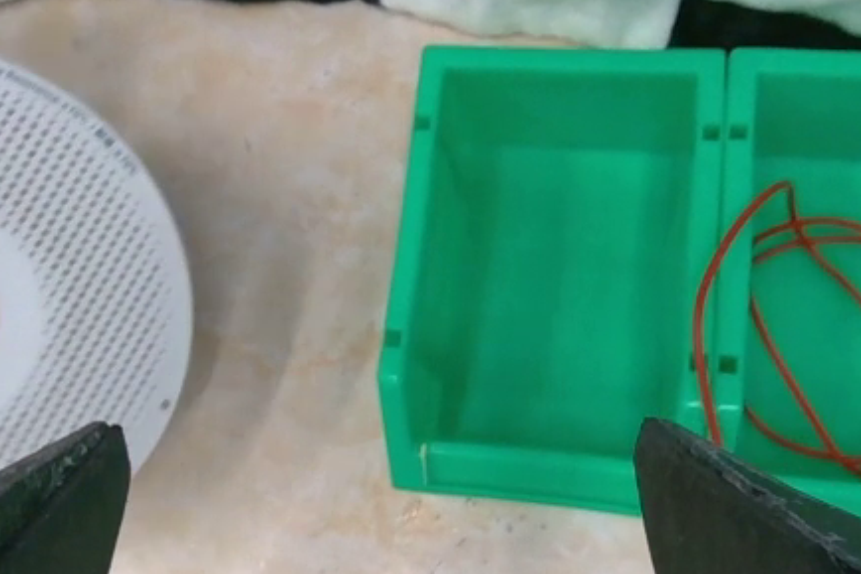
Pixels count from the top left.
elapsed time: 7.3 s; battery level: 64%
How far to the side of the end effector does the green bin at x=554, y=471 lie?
right: 6.5 cm
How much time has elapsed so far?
The elapsed time is 7.3 s.
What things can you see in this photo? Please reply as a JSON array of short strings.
["green plastic bins", "red cord", "round white object with small holes", "pale fabric", "dark gripper fingers", "beige mottled surface"]
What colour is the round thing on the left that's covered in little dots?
It is white with greyish dots.
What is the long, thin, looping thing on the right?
A red cord or wire
